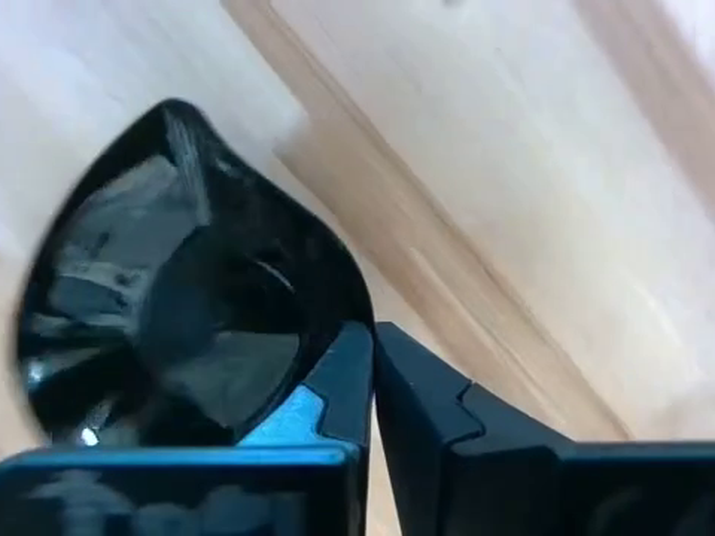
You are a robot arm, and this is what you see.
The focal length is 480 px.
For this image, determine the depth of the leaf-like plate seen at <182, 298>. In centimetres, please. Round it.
13cm
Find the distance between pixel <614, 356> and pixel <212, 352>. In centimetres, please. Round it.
11cm
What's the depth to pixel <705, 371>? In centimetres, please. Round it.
14cm
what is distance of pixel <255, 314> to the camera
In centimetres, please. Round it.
13cm
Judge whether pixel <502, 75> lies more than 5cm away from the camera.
Yes
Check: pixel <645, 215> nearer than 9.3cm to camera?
No
